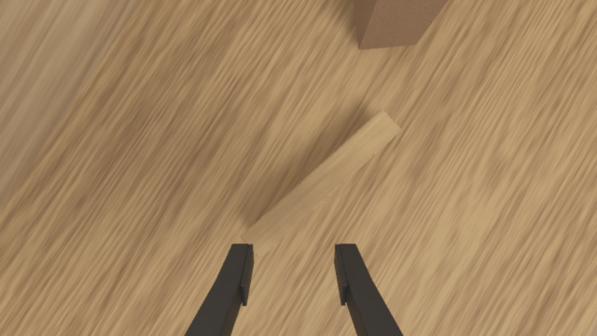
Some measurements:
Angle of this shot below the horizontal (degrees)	85 deg
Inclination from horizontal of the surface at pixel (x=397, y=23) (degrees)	90 deg
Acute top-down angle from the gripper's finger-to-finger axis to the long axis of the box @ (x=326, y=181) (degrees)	42 deg
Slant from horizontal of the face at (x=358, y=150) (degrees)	0 deg
